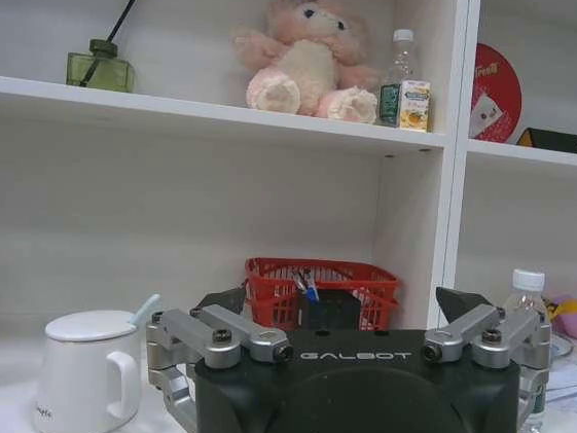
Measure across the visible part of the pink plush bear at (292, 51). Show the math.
Real span ≈ 23.0 cm
Edges: (235, 46), (364, 58)
Apparent span = sqrt((364 - 235)^2 + (58 - 46)^2) = 130 px
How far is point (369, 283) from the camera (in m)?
0.616
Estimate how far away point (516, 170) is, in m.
0.795
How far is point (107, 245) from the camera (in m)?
0.692
